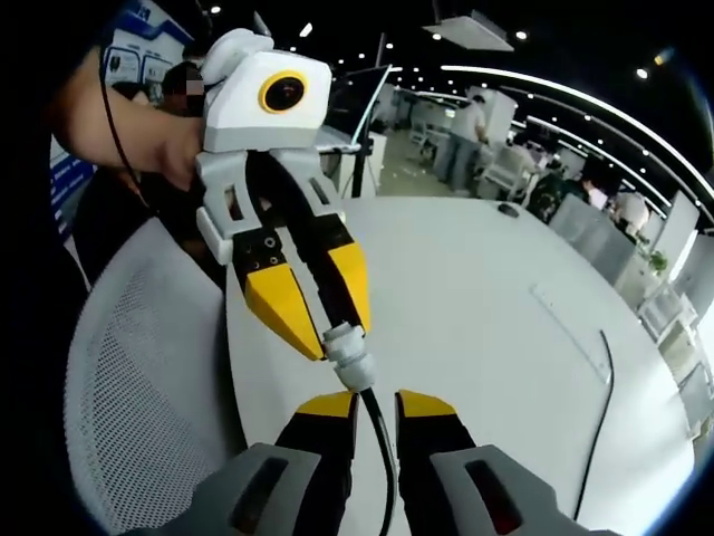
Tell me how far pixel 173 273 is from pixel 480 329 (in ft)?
1.473

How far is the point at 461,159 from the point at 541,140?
55.27 inches

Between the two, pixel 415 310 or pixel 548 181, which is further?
pixel 548 181

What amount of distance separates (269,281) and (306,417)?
61 millimetres

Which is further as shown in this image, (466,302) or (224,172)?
(466,302)

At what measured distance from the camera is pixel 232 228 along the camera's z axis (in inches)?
3.98

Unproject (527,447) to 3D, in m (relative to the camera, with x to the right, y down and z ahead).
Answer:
(0.202, 0.214, 0.189)

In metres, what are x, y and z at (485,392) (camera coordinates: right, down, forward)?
(0.154, 0.148, 0.254)

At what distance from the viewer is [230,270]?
35.1 cm

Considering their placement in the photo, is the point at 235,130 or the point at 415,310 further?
the point at 415,310

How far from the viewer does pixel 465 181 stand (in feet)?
9.919

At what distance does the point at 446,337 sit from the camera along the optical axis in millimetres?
318

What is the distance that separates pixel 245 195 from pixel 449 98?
5.732m

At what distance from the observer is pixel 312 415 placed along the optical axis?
0.075 m

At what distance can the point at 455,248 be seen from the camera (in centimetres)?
50.9

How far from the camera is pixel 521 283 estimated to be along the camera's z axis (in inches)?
17.84

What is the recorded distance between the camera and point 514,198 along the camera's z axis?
2397 mm
